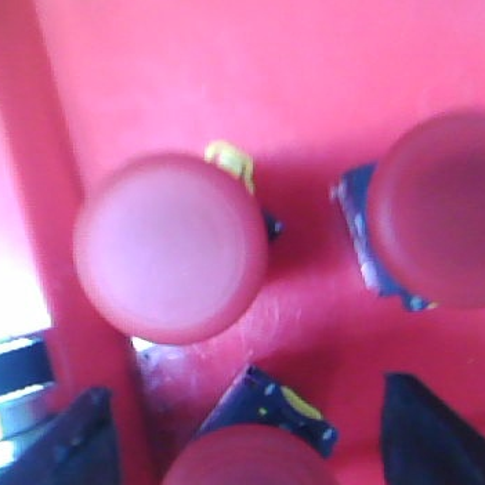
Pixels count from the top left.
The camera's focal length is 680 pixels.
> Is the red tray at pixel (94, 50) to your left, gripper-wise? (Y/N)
Y.
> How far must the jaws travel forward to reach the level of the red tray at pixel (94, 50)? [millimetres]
Approx. 121mm.
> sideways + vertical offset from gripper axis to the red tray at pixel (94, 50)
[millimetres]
Left 49mm and up 54mm.
